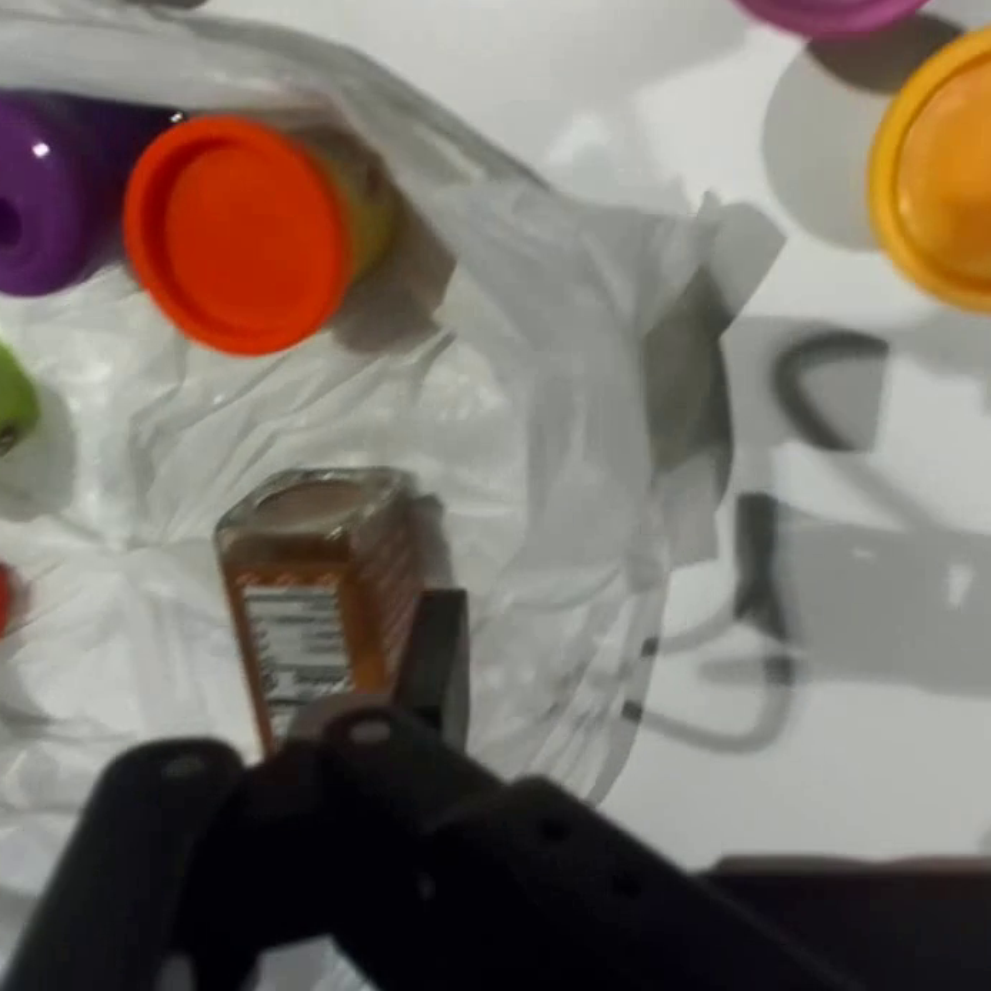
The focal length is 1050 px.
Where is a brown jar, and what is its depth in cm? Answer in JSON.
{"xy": [300, 634], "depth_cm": 27.8}
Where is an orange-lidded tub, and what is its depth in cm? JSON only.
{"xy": [243, 234], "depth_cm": 23.1}
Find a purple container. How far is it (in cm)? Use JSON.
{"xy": [10, 199], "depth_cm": 23.4}
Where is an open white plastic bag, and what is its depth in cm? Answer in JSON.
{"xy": [579, 349], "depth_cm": 22.5}
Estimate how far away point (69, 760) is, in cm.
36.0
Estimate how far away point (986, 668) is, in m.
0.287
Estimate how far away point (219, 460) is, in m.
0.312
